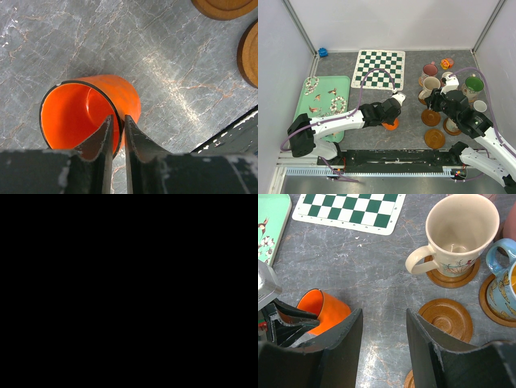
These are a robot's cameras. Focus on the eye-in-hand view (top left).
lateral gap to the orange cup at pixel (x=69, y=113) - 0.057m to the left
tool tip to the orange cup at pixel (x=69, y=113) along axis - 0.031m
